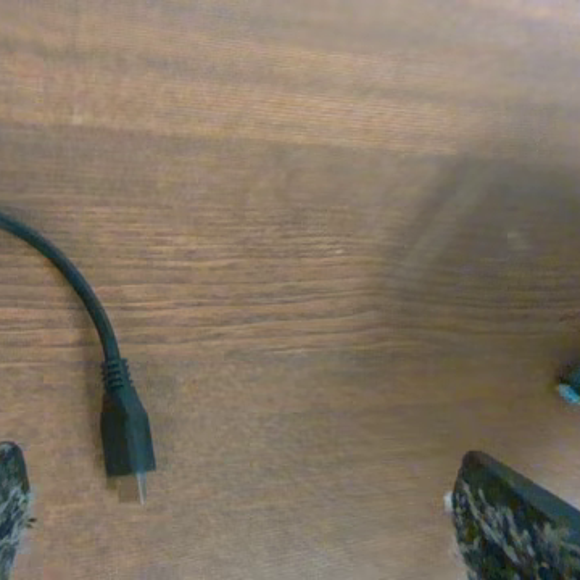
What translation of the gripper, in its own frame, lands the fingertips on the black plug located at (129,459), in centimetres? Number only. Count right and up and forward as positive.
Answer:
[-4.5, -7.0, 7.7]
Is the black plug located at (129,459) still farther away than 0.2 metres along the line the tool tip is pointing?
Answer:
no
